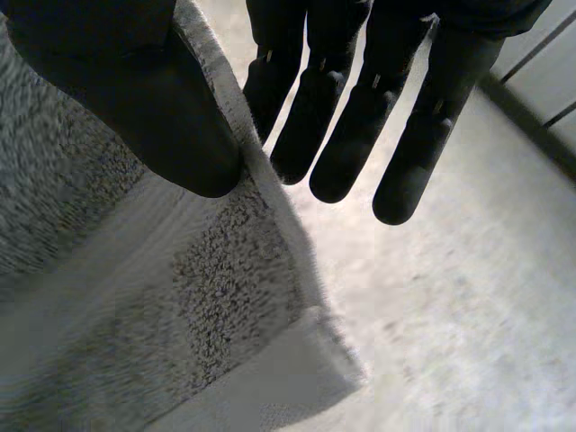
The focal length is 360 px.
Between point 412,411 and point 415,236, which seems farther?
point 415,236

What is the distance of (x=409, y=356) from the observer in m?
0.86

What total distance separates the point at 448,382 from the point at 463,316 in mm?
205

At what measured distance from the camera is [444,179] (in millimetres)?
1297

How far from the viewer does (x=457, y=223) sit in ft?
3.92

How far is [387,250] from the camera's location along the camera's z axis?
1008 mm

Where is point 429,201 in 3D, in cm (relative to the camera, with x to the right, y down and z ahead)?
(49.1, -4.0, 119.8)

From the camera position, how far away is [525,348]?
103.7cm

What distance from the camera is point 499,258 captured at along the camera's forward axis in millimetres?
1194

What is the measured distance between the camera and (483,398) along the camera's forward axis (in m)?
0.89

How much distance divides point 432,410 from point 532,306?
588 mm

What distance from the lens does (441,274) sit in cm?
104.4

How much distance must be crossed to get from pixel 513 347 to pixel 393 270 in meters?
0.43

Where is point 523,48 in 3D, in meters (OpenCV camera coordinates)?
(1.144, -0.791, 1.684)

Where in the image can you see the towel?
(136, 298)

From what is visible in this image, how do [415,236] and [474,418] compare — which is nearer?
[474,418]

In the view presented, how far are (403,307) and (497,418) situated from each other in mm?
346
